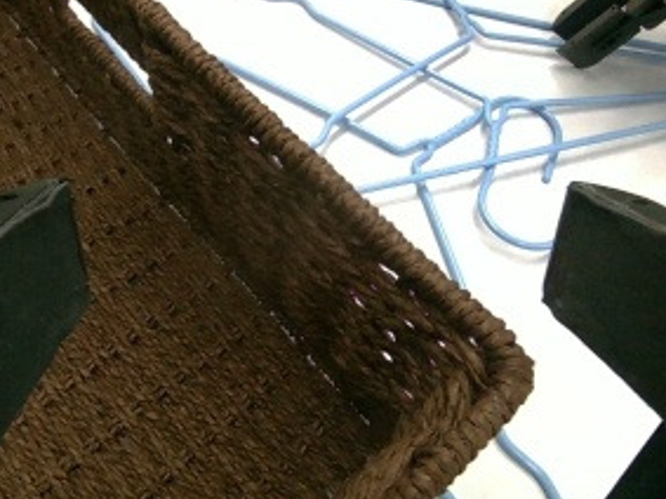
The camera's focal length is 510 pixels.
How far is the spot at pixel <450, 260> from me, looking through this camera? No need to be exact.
About 26 cm
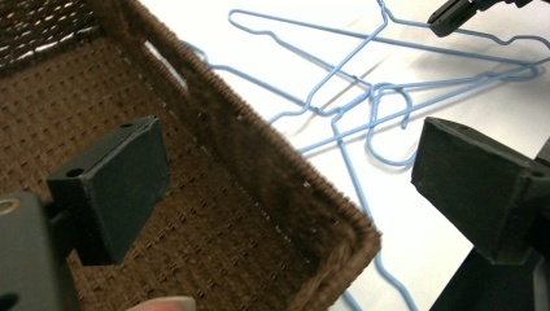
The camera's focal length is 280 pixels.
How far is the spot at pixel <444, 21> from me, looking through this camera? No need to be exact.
About 31 cm
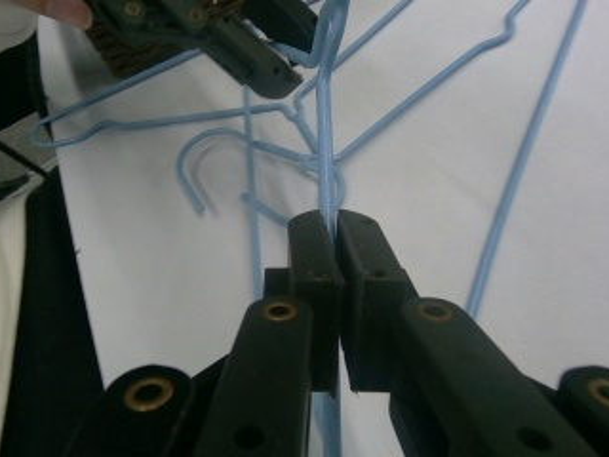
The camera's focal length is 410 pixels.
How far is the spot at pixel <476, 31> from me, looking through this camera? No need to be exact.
About 28 cm
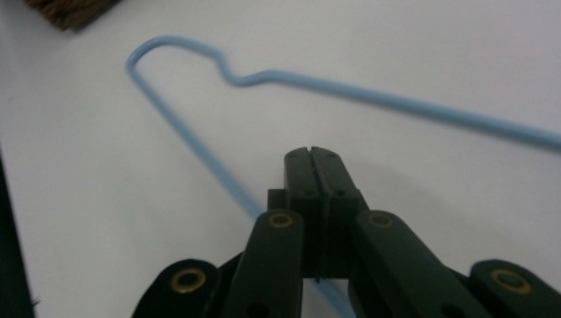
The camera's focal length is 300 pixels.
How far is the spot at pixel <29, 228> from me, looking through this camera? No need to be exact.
About 15 cm
